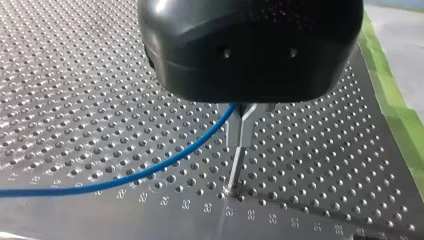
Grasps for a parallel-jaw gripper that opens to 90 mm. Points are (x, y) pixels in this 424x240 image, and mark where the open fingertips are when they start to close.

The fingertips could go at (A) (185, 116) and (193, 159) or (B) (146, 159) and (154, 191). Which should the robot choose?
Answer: B

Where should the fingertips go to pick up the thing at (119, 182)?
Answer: [[133, 168], [133, 195]]

